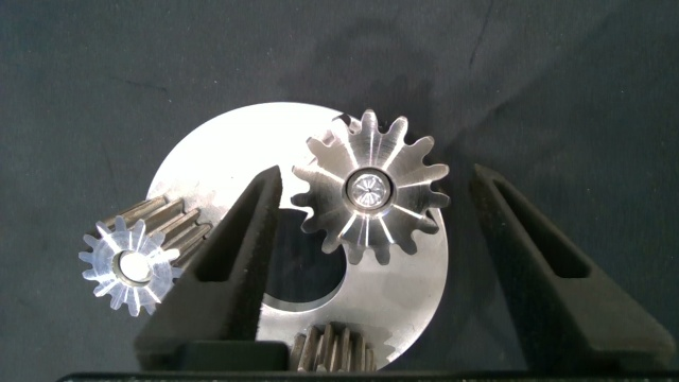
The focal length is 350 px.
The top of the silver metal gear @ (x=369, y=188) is 35 millimetres above the table.
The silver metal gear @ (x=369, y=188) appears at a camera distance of 114 millimetres.
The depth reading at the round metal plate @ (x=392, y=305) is 150 millimetres.
